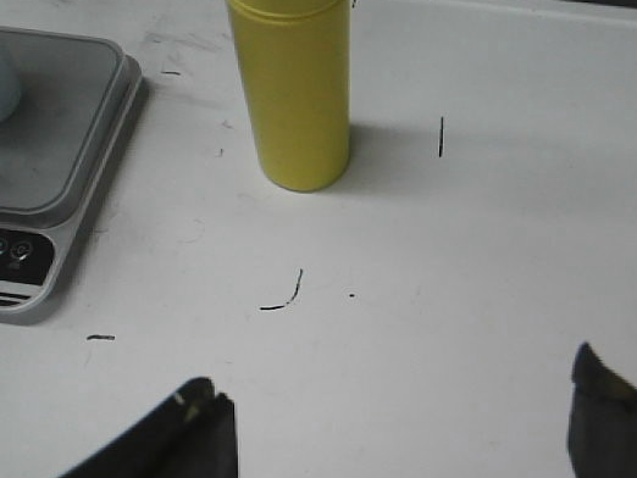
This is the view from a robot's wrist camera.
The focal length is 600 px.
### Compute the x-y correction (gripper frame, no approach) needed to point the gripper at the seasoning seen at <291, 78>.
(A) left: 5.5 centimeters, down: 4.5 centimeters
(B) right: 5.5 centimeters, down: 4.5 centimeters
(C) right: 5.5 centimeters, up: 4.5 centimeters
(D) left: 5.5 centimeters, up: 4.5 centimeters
D

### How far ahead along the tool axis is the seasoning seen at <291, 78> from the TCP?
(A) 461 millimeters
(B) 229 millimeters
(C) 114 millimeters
B

